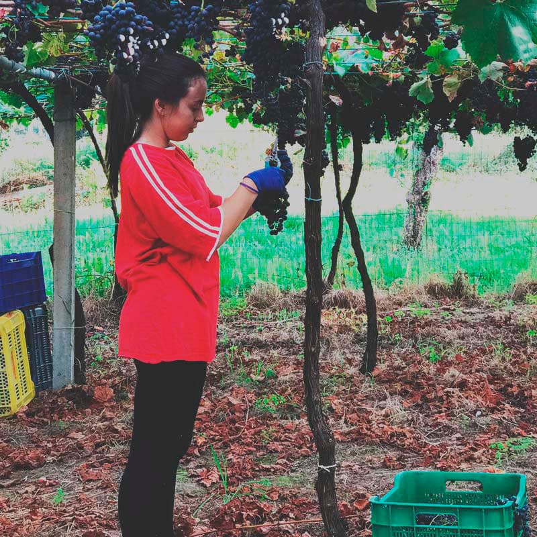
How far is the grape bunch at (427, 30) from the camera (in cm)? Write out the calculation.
Opposite edges: (426, 8), (426, 49)
Physical size ≈ 19.9 cm
Size in the image = 49 - 8 = 41 px
Focal length ≈ 720 px
Depth = focal length · physical size / size in the image = 720 · 19.9 / 41 = 349.5 cm
